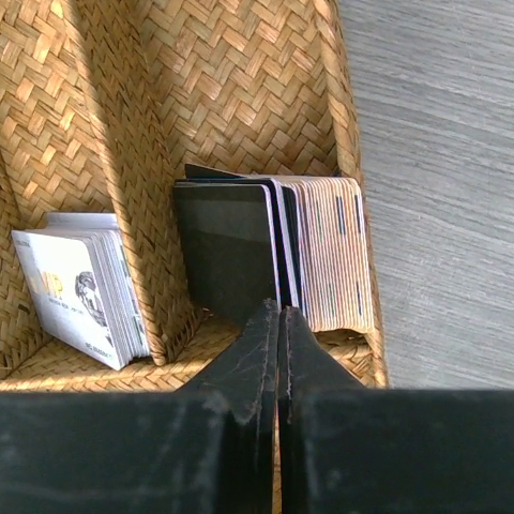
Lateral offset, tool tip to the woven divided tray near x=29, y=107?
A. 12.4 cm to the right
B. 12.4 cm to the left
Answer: B.
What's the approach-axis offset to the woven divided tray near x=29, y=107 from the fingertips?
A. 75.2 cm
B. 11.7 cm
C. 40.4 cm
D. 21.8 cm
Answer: B.
